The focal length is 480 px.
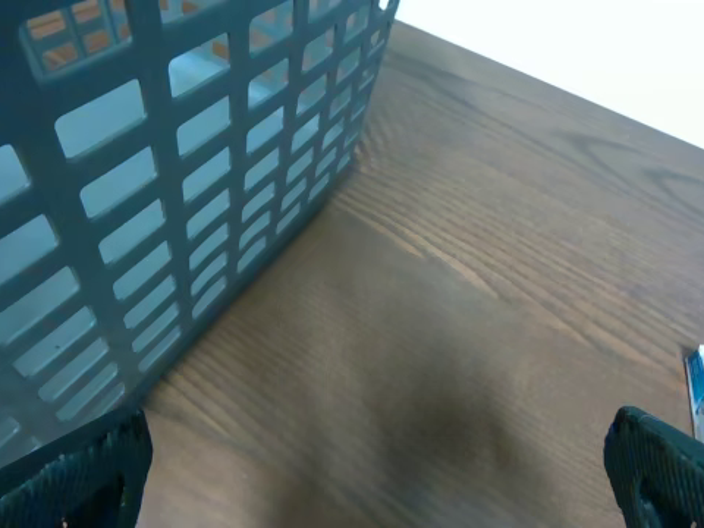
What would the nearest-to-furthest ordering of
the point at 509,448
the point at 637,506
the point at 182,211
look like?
the point at 637,506 < the point at 182,211 < the point at 509,448

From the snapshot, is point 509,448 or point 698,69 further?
point 698,69

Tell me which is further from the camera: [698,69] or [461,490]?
[698,69]

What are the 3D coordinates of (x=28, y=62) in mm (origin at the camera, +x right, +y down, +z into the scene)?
(-66, -41, 99)

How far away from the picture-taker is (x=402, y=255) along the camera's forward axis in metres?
0.354

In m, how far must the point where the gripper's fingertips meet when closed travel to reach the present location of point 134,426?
0.048

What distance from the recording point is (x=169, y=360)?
0.259 m

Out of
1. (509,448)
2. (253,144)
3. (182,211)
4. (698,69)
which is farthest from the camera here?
(698,69)

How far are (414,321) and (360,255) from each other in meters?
0.065

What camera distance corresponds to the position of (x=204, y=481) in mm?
244

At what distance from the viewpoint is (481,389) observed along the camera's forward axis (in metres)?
0.295

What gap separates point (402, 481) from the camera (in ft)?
0.840

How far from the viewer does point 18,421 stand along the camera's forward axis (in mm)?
163

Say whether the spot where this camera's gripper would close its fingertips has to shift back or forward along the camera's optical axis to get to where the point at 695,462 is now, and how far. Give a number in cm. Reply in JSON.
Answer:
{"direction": "back", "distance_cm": 2.8}

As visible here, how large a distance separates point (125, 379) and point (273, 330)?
9.9cm

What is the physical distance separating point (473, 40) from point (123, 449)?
60.5cm

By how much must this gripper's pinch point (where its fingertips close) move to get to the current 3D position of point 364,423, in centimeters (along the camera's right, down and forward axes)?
(0.4, 5.8, 17.8)

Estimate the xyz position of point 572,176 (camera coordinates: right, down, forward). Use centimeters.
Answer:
(21.1, -8.3, 44.3)

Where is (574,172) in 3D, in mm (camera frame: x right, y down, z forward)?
(214, -88, 447)

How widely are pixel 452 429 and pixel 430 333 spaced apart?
6.4 cm

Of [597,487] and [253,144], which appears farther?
[597,487]

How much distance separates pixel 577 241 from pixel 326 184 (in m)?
0.217

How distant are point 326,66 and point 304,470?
205mm

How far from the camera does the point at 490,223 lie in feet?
1.273

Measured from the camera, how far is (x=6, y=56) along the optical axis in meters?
0.095

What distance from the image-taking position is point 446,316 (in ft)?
1.070

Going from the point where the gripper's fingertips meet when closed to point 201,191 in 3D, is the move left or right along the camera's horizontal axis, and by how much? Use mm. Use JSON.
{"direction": "left", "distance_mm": 61}
